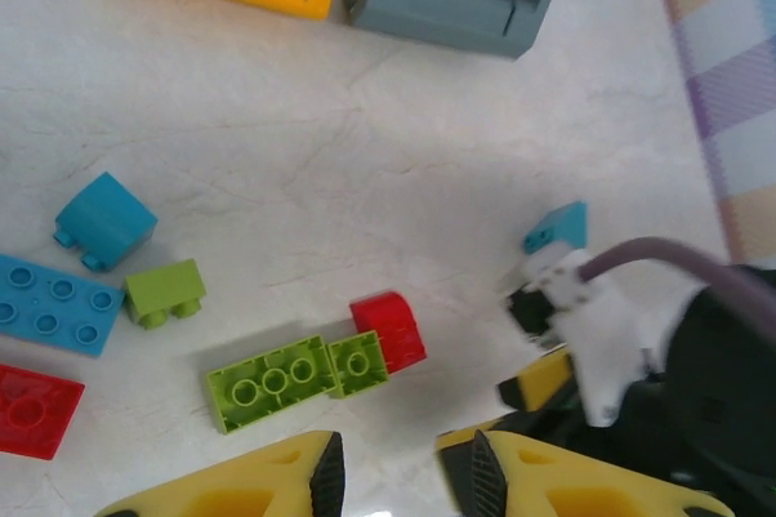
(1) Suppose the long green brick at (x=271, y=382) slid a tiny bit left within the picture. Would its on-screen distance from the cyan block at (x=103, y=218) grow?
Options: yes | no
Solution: no
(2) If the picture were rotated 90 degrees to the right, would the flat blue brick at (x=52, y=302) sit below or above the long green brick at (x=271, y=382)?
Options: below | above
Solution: above
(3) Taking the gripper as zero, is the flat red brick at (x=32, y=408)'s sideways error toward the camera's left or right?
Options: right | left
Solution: left
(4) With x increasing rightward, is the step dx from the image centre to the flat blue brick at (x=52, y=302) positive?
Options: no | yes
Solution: no
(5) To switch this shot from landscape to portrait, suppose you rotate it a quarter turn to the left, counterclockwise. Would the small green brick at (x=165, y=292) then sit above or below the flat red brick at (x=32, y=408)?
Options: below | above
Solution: above
